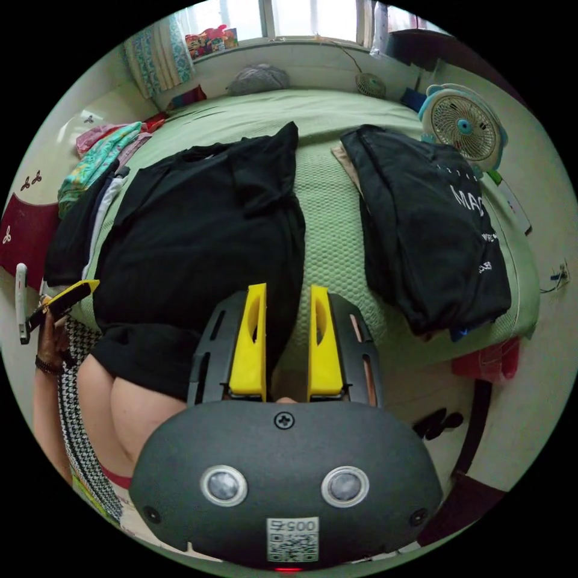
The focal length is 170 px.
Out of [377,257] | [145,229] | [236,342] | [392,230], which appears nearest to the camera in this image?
[236,342]

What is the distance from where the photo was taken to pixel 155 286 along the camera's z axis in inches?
7.49

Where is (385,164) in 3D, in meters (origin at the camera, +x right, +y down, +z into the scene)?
(0.126, -0.173, 0.165)

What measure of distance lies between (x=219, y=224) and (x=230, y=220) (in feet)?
0.053

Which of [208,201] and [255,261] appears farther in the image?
[208,201]

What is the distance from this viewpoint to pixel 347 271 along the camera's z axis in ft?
0.598

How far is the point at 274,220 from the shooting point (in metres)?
0.201

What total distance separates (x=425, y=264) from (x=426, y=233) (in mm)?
36

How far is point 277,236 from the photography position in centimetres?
19.4

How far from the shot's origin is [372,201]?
0.163 metres

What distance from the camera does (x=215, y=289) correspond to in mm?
183

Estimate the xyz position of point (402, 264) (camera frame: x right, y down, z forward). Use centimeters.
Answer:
(10.0, -2.6, 13.0)

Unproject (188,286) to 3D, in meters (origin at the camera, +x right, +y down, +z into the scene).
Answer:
(-0.127, -0.009, 0.186)

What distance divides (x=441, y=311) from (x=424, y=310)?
1.6 centimetres

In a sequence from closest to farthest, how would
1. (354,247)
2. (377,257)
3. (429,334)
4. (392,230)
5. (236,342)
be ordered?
(236,342) < (429,334) < (392,230) < (377,257) < (354,247)

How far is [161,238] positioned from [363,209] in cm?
30.2

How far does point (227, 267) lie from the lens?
0.616 ft

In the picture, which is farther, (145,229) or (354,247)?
(145,229)

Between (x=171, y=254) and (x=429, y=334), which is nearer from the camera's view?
(x=429, y=334)

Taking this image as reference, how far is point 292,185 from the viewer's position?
0.217 meters

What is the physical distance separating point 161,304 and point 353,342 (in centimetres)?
22.8

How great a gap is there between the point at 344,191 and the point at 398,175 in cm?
8.5

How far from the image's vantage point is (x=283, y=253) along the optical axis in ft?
0.615
